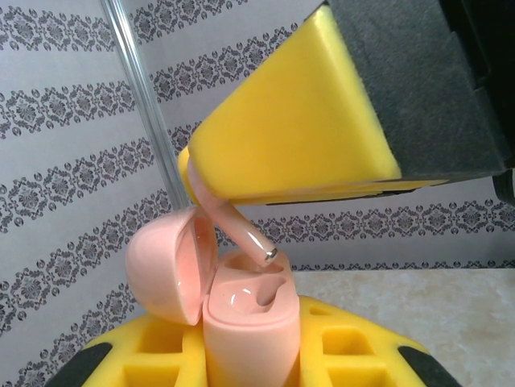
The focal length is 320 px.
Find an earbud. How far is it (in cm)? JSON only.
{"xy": [233, 222], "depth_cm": 7.4}
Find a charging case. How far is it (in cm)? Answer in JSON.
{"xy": [245, 326], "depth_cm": 5.7}
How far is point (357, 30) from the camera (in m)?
0.058
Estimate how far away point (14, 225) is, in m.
0.494
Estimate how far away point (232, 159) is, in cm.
6.5
